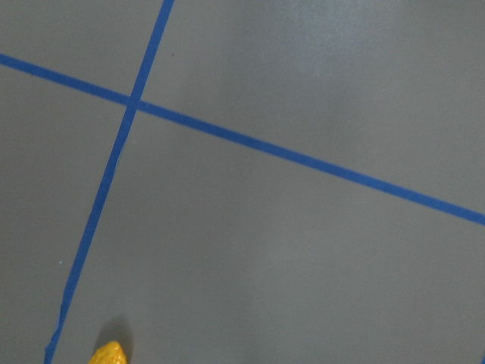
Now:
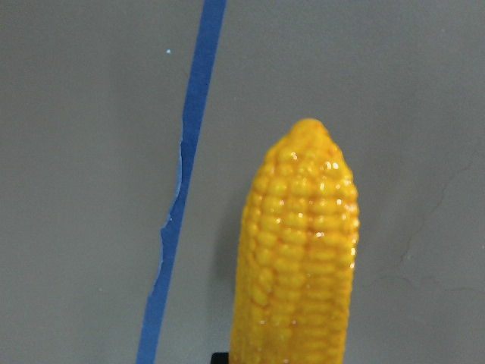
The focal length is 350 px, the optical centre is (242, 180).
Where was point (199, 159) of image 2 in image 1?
[69, 315]
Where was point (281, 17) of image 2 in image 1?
[115, 254]
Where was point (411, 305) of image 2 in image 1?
out of view
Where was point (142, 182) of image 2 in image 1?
[39, 323]
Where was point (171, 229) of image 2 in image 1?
[50, 349]
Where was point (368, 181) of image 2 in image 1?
[152, 336]
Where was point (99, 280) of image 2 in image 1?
out of view
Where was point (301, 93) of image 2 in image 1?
[121, 289]
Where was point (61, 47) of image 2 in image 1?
[10, 254]
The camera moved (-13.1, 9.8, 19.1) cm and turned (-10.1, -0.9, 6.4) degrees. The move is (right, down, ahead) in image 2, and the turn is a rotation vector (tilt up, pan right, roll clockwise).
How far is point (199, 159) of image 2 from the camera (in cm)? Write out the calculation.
Match in image 1: (69, 315)
Lens distortion: small
Corrected for the turn = (69, 315) rotated by (10.1, 0.9, -6.4) degrees = (97, 264)
Parallax in y = 264 - 159 = 105 px
Pixels from centre = 264 - 180 = 84 px
Depth = (focal length × move down - pixels from centre × move ahead) / parallax = (350 × 9.8 - 84 × 19.1) / 105 = (3430 - 1604.4) / 105 = 1825.6 / 105 = 17.4 cm
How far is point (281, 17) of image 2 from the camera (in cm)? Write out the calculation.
Match in image 1: (115, 254)
Lens distortion: small
Corrected for the turn = (115, 254) rotated by (10.1, 0.9, -6.4) degrees = (130, 204)
Parallax in y = 204 - 17 = 187 px
Pixels from centre = 204 - 180 = 24 px
Depth = (focal length × move down - pixels from centre × move ahead) / parallax = (350 × 9.8 - 24 × 19.1) / 187 = (3430 - 458.4) / 187 = 2971.6 / 187 = 15.9 cm
